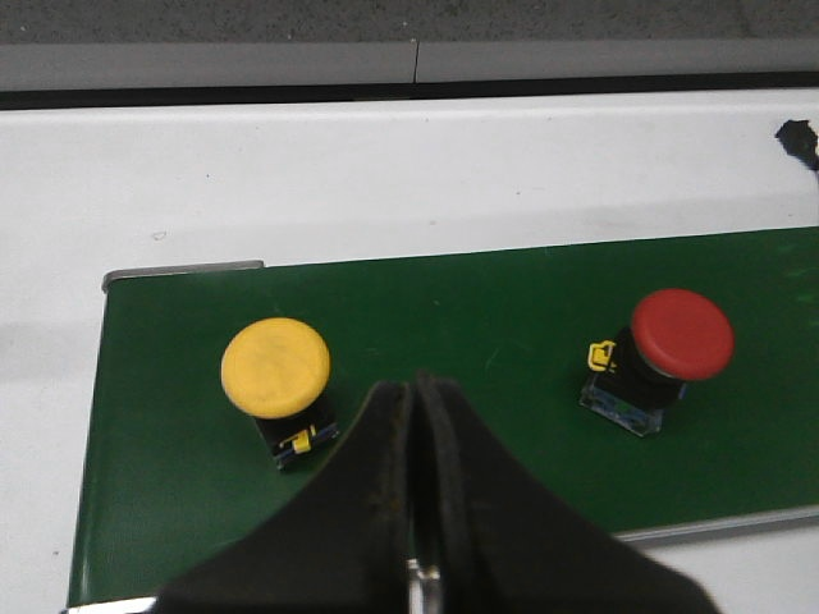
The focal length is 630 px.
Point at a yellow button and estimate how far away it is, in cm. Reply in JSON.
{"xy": [277, 361], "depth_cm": 23.7}
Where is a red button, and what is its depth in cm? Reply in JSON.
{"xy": [683, 333], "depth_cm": 25.7}
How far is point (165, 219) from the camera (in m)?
0.418
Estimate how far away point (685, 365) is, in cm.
25.1
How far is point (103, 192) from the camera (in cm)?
42.6
